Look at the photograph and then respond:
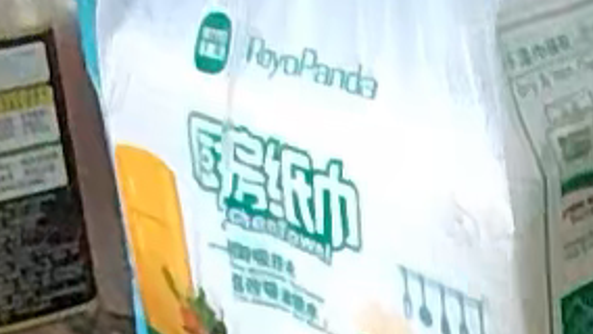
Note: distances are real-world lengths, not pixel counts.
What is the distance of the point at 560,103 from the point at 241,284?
0.429 ft

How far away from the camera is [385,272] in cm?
29.6

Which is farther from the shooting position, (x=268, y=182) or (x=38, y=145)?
(x=38, y=145)

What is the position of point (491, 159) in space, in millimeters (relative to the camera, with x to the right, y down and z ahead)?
(43, -2, 258)

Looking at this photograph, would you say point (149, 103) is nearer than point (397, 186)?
No

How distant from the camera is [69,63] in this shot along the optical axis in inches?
20.50

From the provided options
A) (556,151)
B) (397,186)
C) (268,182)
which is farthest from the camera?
(268,182)

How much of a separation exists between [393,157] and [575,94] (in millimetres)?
51

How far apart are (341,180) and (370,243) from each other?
1.8 centimetres

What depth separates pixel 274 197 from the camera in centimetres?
32.9

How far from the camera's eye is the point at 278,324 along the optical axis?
13.69 inches

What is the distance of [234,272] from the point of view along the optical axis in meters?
0.36

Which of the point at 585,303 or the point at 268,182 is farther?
the point at 268,182

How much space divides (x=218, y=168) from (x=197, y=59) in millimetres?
34

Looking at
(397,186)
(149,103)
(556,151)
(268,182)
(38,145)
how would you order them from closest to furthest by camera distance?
(556,151)
(397,186)
(268,182)
(149,103)
(38,145)

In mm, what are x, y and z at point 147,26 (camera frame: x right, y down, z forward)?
(-49, -46, 386)

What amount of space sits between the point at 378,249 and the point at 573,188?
0.06 metres

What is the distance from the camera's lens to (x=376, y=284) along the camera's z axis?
29.9 centimetres

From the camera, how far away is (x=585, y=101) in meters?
0.26

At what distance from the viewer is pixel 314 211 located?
1.039ft

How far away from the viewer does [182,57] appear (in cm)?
36.7

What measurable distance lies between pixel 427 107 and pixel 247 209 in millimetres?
77

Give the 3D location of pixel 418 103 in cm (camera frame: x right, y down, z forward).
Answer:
(3.0, -1.6, 29.3)
